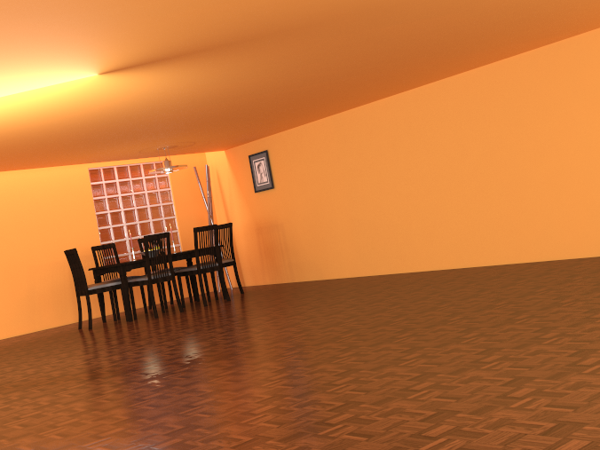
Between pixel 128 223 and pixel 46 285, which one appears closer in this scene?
pixel 46 285

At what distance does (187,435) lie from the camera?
9.08 ft

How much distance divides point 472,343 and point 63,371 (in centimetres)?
266

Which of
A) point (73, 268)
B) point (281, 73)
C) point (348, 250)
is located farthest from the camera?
point (348, 250)

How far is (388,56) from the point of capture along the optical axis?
5.58 m

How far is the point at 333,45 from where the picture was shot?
4.89m

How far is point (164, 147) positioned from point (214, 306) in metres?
1.88

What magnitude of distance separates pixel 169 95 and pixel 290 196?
11.8 feet

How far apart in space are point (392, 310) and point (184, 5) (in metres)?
2.55

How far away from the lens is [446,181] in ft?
23.9

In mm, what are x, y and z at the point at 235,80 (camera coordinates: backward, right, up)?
(-5413, -446, 1004)

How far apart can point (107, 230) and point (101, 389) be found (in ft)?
17.3

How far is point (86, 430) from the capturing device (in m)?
3.11

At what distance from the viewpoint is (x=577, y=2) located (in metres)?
4.96

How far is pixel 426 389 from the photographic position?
2.87m

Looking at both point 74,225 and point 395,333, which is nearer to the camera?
point 395,333

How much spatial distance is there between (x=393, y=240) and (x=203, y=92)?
2.96 meters

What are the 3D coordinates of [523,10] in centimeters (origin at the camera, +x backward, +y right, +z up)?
(-489, 137, 133)

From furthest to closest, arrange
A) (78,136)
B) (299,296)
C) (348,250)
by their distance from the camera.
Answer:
(348,250)
(299,296)
(78,136)

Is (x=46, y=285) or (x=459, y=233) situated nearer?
(x=459, y=233)

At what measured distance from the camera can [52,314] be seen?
8.55m

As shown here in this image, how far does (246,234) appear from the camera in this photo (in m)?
9.67

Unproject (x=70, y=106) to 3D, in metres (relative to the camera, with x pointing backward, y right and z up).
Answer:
(-5.26, -1.56, 0.80)
